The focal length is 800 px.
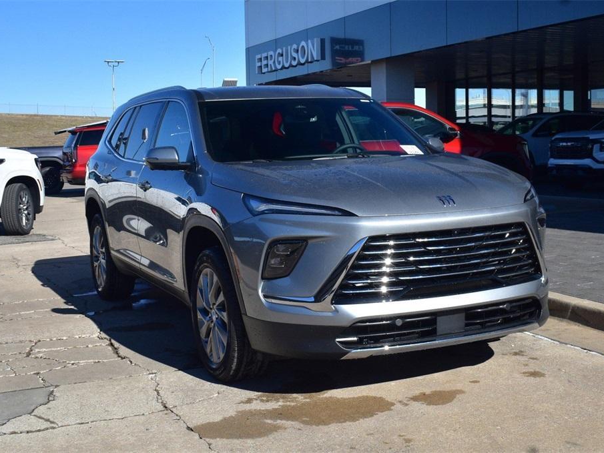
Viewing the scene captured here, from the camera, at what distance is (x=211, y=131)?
17.8 feet

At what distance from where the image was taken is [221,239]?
15.0ft

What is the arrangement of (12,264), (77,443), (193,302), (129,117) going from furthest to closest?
(12,264), (129,117), (193,302), (77,443)

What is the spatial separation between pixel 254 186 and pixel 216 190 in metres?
0.37

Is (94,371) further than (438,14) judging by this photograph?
No

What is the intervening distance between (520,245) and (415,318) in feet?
2.61

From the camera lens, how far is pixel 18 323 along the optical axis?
22.2 ft

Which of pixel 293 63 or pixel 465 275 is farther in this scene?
pixel 293 63

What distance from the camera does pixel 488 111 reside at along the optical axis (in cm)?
3096

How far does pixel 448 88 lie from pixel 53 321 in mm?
27720

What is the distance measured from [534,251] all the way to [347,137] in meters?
1.66

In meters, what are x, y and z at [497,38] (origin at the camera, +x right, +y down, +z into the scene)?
(4.78, -4.60, 19.55)

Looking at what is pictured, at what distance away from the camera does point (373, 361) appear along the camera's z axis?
5173 mm

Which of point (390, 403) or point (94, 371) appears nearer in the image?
point (390, 403)

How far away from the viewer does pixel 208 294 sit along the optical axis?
4896mm

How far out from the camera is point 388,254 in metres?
4.12

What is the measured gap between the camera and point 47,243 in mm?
12288

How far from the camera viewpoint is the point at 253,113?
5.60 m

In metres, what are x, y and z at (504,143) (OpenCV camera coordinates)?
(3.37, -1.39, 13.30)

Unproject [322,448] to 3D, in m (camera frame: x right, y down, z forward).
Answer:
(0.09, 1.04, 3.77)

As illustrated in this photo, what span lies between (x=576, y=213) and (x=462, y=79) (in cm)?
2044

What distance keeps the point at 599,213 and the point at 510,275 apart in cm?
837

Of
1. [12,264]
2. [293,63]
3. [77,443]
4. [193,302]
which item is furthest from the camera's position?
[293,63]
